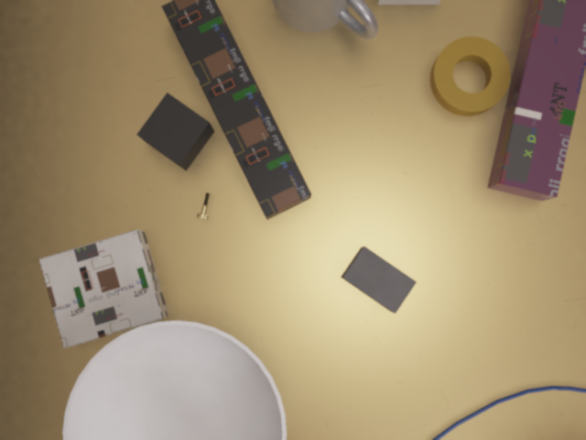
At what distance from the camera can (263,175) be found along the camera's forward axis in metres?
0.608

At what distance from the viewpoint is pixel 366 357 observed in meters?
0.639

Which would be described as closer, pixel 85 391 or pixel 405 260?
pixel 85 391

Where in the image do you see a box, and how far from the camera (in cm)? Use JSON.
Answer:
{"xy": [103, 288], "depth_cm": 61.2}

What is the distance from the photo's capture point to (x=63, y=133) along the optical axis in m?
0.650

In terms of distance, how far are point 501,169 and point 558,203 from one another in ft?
0.234

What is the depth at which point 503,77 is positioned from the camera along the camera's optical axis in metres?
0.634

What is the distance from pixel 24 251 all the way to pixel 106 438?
6.68 inches

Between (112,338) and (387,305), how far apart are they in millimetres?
231

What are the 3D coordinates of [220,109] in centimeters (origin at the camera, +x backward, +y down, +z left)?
(-61.1, -8.8, 5.8)

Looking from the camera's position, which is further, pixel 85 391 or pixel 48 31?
pixel 48 31

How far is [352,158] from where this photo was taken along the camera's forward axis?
64.9 cm

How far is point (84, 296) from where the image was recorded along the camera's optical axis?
24.10 inches

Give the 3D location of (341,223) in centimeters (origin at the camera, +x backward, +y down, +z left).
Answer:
(-64.6, 0.3, -4.1)

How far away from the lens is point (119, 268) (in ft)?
2.013

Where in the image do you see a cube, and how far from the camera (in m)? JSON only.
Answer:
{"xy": [176, 131], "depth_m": 0.608}

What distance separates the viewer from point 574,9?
618 millimetres

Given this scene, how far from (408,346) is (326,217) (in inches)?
5.01

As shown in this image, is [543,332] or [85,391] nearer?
[85,391]
